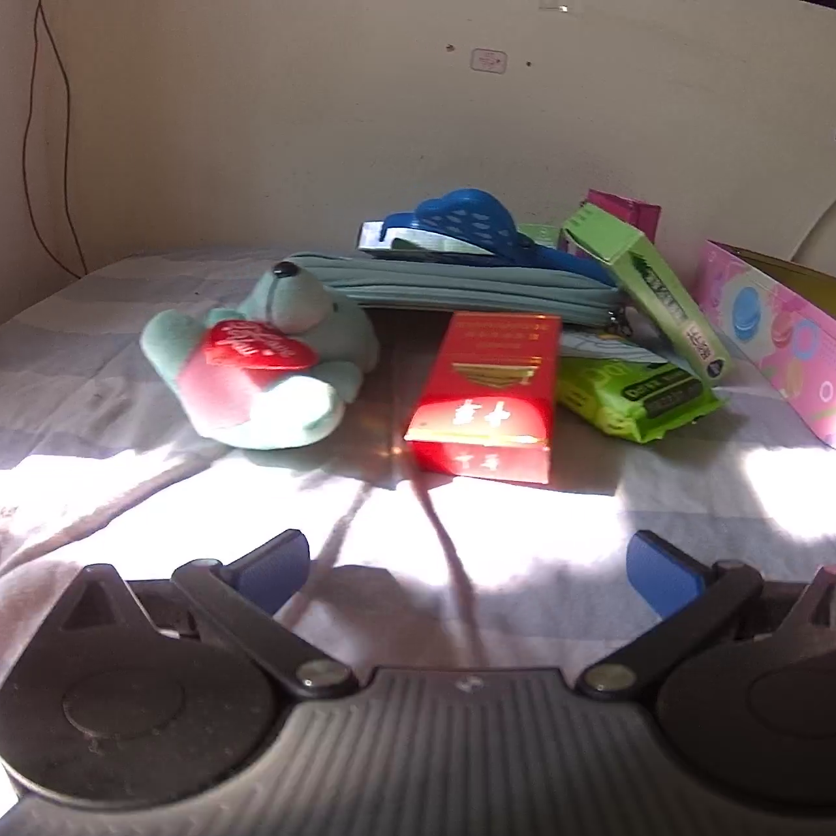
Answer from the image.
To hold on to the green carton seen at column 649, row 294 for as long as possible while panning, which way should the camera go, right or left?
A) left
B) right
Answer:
B
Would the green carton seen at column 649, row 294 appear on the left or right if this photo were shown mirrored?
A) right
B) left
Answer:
B
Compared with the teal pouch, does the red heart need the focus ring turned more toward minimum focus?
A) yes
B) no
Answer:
A
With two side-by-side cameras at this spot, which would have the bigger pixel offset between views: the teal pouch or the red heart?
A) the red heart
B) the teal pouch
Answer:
A
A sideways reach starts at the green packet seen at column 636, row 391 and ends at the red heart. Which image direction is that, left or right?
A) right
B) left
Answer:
B
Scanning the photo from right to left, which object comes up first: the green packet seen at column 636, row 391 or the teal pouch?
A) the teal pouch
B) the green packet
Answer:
B
